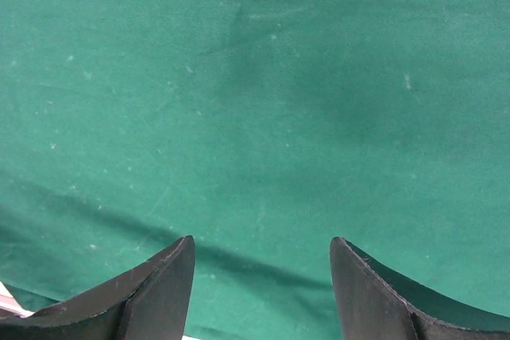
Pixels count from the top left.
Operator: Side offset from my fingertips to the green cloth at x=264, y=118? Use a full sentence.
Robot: For the fingers to line up with the green cloth, the hand should shift 0.1 cm right.
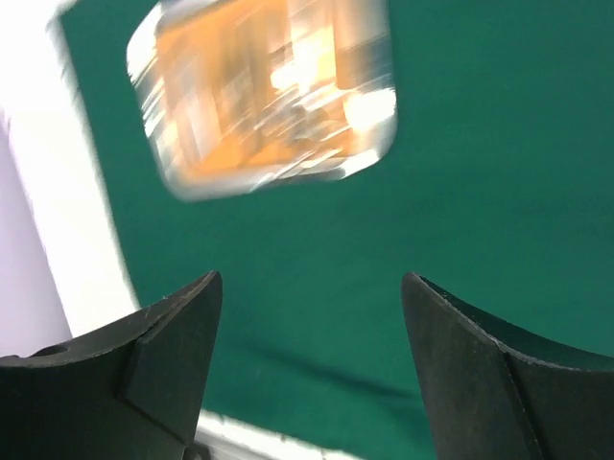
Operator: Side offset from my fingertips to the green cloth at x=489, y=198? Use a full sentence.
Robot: For the fingers to line up with the green cloth, the hand should shift 13.9 cm right.
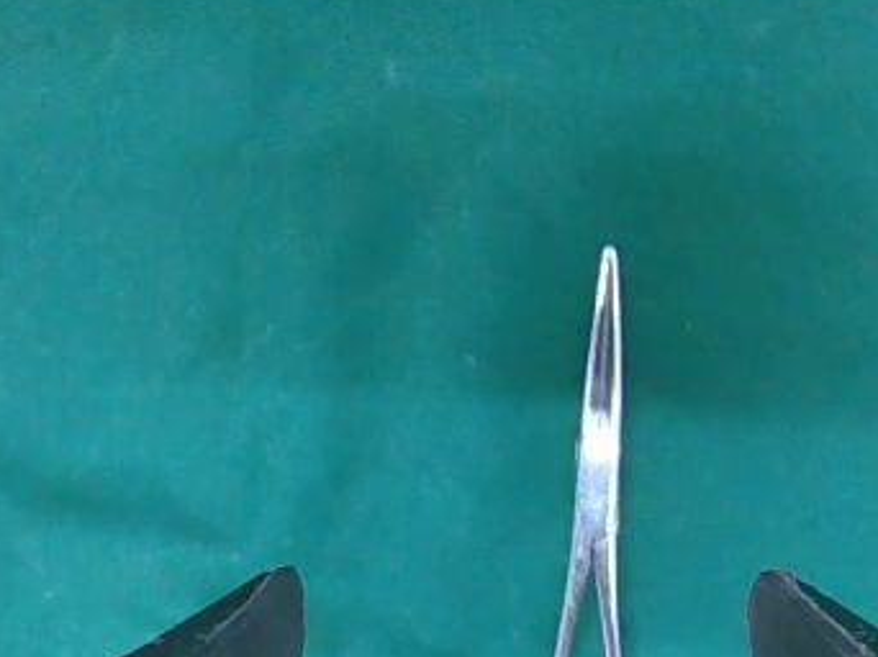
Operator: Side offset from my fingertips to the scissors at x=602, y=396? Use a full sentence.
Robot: For the fingers to line up with the scissors at x=602, y=396, the hand should shift 1.4 cm right.
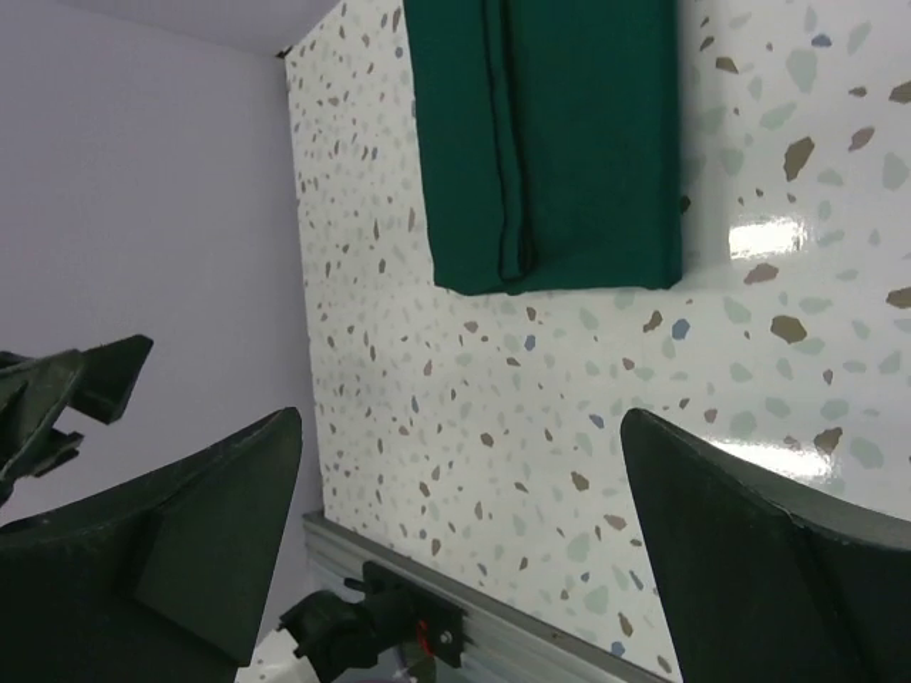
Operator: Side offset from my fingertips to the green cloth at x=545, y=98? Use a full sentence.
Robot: For the fingers to line up with the green cloth, the hand should shift 6.1 cm right.
